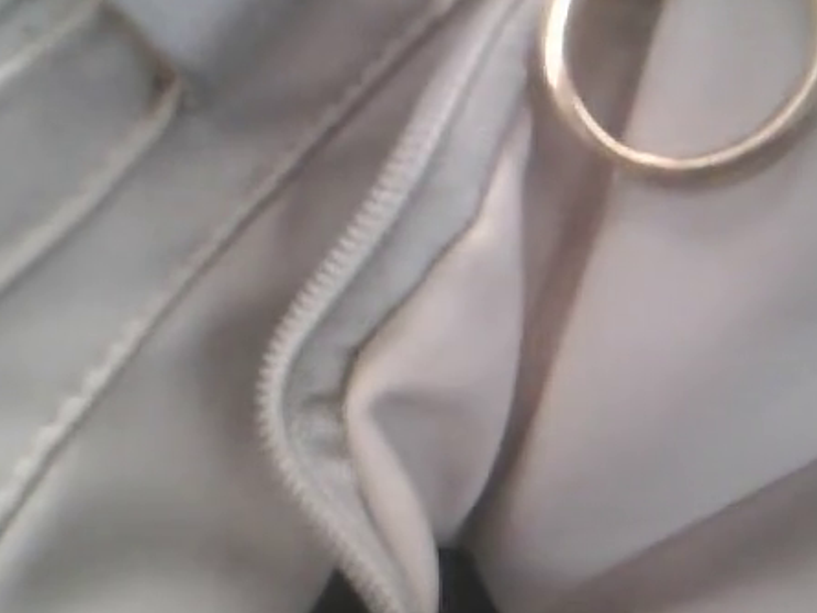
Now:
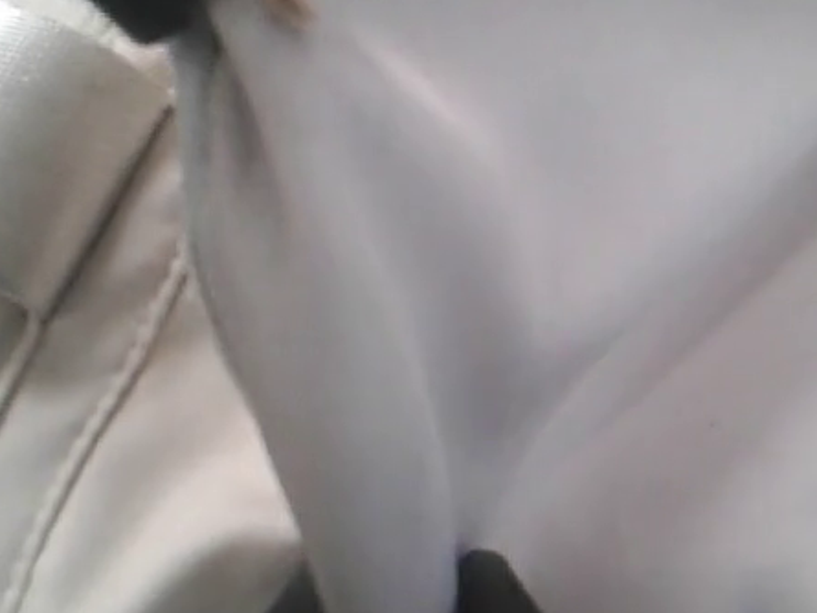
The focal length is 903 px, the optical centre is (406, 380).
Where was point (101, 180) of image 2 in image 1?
out of view
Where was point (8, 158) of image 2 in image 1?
out of view
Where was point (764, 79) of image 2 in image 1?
out of view
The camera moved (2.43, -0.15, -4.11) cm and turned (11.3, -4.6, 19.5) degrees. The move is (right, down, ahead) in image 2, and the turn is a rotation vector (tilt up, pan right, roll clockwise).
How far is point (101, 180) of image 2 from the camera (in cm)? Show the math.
Same point in image 1: out of view, so can't triangulate
Estimated depth ~ 15.6 cm
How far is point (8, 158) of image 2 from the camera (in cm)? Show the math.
Same point in image 1: out of view, so can't triangulate
Estimated depth ~ 14.8 cm
